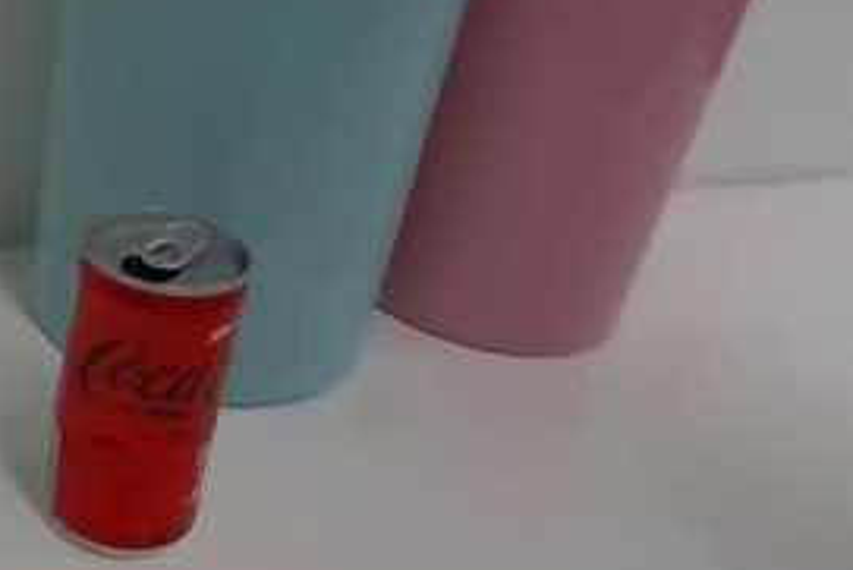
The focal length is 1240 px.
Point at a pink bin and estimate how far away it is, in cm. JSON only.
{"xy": [583, 77], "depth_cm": 51.6}
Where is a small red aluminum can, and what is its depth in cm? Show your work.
Location: (143, 392)
Edge pixels: (113, 554), (173, 222)
Apparent size = √((173 − 113)² + (554 − 222)²) = 337 px
Real size ≈ 10.9 cm
Depth = focal length × real size ÷ apparent size = 1240 × 10.9 ÷ 337 = 40.1 cm
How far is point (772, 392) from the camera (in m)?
0.60
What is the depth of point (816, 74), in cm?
85.4
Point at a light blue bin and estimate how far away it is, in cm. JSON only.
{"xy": [256, 58], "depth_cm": 42.3}
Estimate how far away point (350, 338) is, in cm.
51.6
